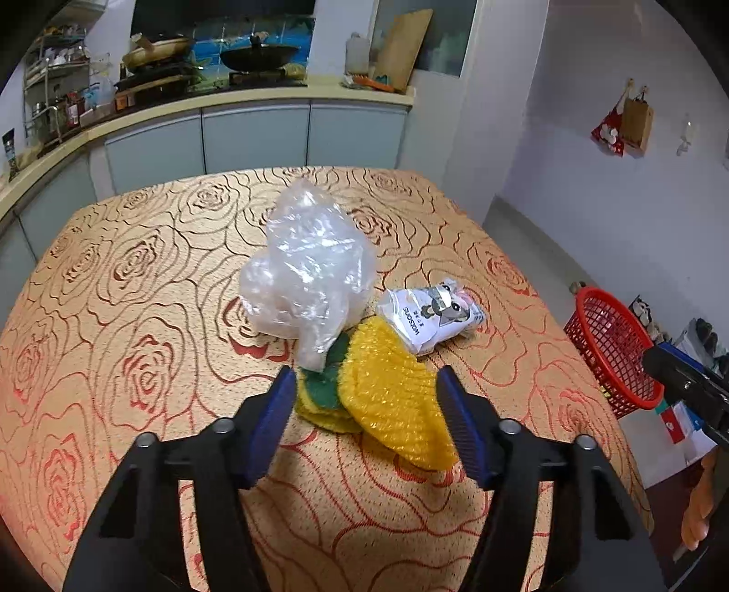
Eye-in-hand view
Is the point at (287, 160) more remote from the camera than the point at (412, 470)? Answer: Yes
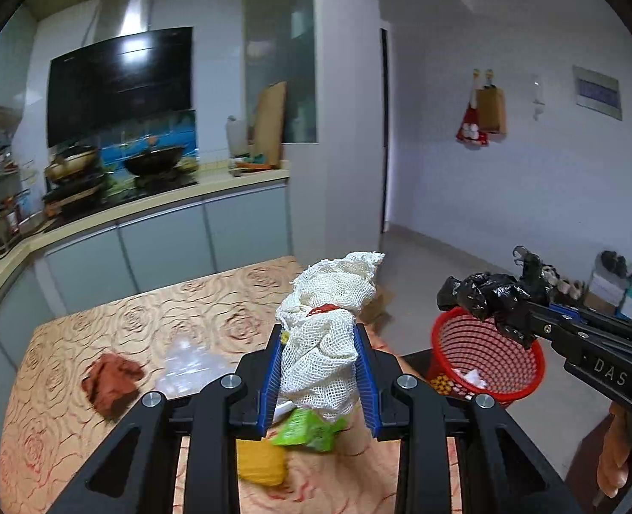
Is the point at (365, 286) more remote from the camera than the point at (365, 452)? Answer: No
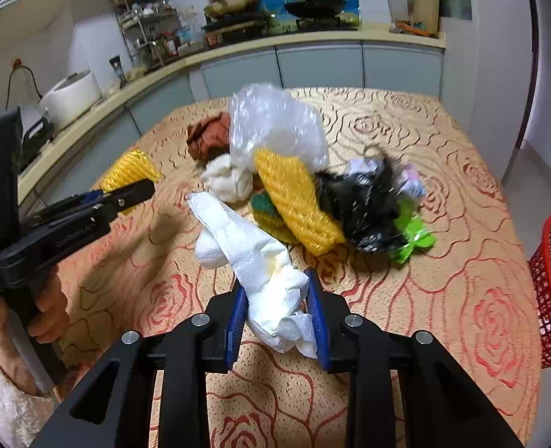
Is the point at (255, 92) more remote from the camera than the point at (318, 75)? Answer: No
